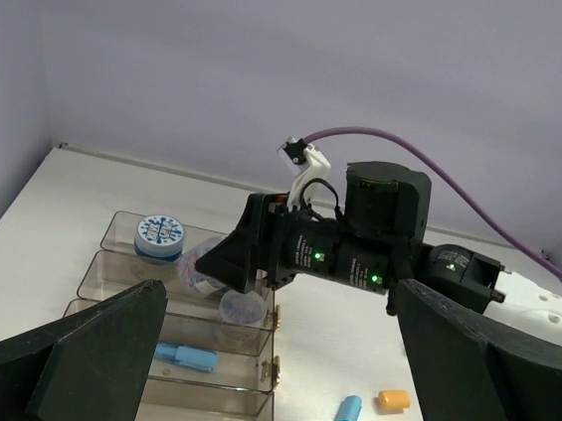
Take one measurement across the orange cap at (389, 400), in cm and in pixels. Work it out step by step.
Real size: about 4.2 cm
Edge pixels: (378, 400), (409, 400)
Size in the image = 409 - 378 = 31 px
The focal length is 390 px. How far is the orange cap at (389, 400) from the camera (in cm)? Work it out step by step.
Distance = focal length * real size / size in the image = 390 * 4.2 / 31 = 52.8 cm
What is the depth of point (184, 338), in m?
0.47
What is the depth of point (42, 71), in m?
0.61
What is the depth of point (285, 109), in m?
0.70
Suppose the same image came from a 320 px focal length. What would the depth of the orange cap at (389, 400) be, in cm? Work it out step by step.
Distance = focal length * real size / size in the image = 320 * 4.2 / 31 = 43.4 cm
